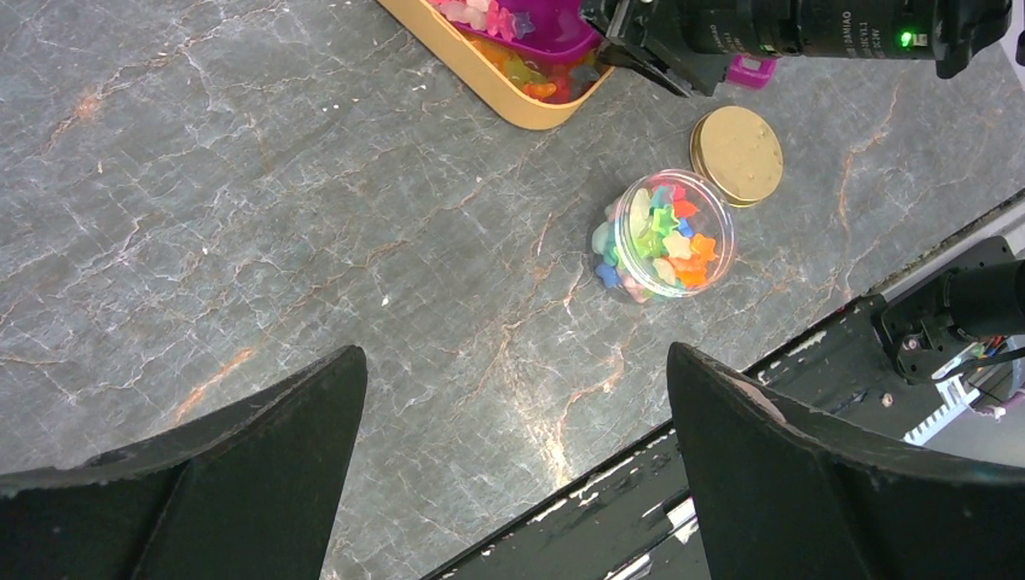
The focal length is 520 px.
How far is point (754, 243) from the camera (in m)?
0.42
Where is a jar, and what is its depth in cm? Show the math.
Location: (664, 232)
Edges: (591, 246), (732, 225)
Apparent size = √((732 - 591)² + (246 - 225)²) = 143 px
Actual size ≈ 9.3 cm
Depth = focal length · actual size / apparent size = 520 · 9.3 / 143 = 33.8 cm
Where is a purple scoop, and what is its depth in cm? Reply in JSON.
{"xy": [560, 41], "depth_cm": 35.9}
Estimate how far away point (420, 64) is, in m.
0.36
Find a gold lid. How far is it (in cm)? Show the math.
Location: (735, 144)
Edges: (703, 118), (774, 189)
Apparent size = √((774 - 703)² + (189 - 118)²) = 100 px
Actual size ≈ 8.3 cm
Depth = focal length · actual size / apparent size = 520 · 8.3 / 100 = 43.2 cm
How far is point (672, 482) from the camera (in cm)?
36.7
